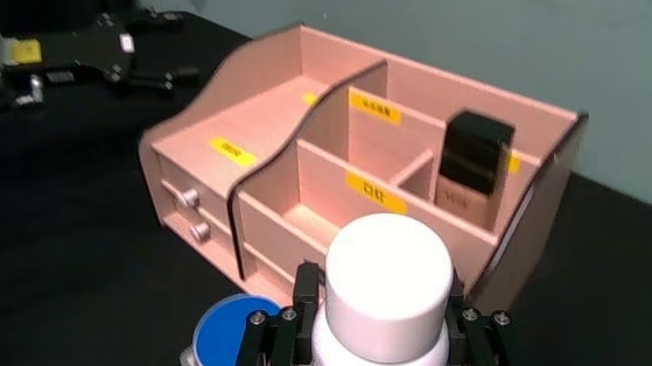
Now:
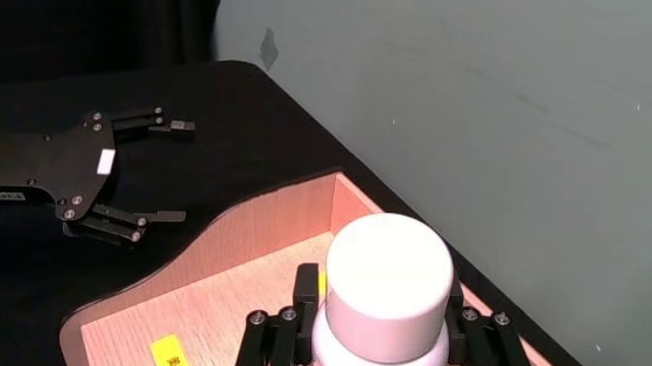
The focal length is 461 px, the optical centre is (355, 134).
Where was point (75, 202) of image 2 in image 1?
[116, 70]
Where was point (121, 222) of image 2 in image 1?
[153, 78]
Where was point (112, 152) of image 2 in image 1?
[130, 37]
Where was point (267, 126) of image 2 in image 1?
[217, 50]
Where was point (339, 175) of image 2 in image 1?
[302, 27]
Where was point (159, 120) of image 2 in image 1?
[154, 15]
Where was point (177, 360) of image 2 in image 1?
[228, 147]
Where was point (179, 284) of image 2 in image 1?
[209, 115]
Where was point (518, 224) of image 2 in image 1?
[434, 59]
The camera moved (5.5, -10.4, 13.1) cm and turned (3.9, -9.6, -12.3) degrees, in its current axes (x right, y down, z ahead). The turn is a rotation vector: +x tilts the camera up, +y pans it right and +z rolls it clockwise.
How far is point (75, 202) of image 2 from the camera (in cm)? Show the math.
Match in image 1: (116, 70)
Lens distortion: small
Without the rotation = (116, 70) rotated by (-3.9, 9.6, 12.3) degrees = (222, 67)
Shift in x = 222 − 75 = 147 px
Pixels from centre = 222 − 355 = -133 px
Depth = (focal length × move right − pixels from centre × move ahead) / shift = (461 × 5.5 − (-133) × 13.1) / 147 = (2535.5 − (-1742.3)) / 147 = 4277.8 / 147 = 29.1 cm
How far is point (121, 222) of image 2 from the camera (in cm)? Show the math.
Match in image 1: (153, 78)
Lens distortion: small
Without the rotation = (153, 78) rotated by (-3.9, 9.6, 12.3) degrees = (252, 80)
Shift in y = 80 − 222 = -142 px
Pixels from centre = 80 − 134 = -54 px
Depth = (focal length × move down − pixels from centre × move ahead) / shift = (461 × (-10.4) − (-54) × 13.1) / (-142) = (-4794.4 − (-707.4)) / (-142) = -4087 / (-142) = 28.8 cm
